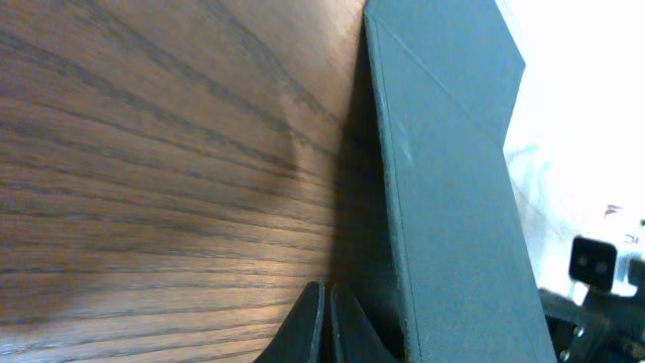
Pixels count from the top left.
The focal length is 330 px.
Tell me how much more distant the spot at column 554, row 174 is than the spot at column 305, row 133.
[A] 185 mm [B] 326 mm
[B] 326 mm

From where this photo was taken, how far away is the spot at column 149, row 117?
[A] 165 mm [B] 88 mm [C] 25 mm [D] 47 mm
[B] 88 mm

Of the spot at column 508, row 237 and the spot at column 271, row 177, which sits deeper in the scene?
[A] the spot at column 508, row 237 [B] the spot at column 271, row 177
[A] the spot at column 508, row 237

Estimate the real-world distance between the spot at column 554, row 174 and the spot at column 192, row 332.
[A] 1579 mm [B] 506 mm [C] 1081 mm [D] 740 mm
[B] 506 mm

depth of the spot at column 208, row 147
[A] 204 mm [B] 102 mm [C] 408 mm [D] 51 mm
[B] 102 mm

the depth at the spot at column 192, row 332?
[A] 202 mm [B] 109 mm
[B] 109 mm

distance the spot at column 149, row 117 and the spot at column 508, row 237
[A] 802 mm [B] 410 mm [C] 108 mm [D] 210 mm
[D] 210 mm

